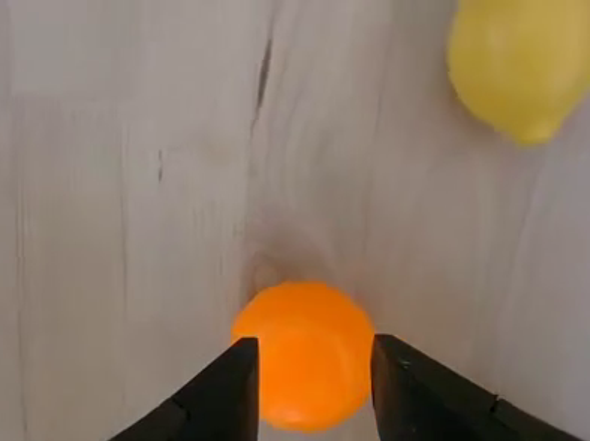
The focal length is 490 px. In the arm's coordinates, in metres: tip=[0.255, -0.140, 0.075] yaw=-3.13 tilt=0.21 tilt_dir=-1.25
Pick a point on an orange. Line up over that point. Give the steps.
Orange: pixel (303, 355)
Going straight down, the gripper lands at: (300, 311)
Error right in the image ≈ 0.001 m
Error up in the image ≈ -0.012 m
Image right, in the arm's axes = (cos(yaw), sin(yaw)) = (cos(-3.13), sin(-3.13)) = (-1.000, -0.012)
Image up, in the arm's axes = (-sin(yaw), cos(yaw)) = (0.012, -1.000)
Move = error right * image right + error up * image up = 0.001 * (-1.000, -0.012) + (-0.012) * (0.012, -1.000) = (-0.001, 0.012) m
Target = tip + move = (0.255, -0.140) + (-0.001, 0.012) = (0.254, -0.128) m
Length of the move = sqrt((-0.001)^2 + 0.012^2) = 0.012 m
Lined up before moving (within 0.02 m)? 0.012 < 0.02, so yes
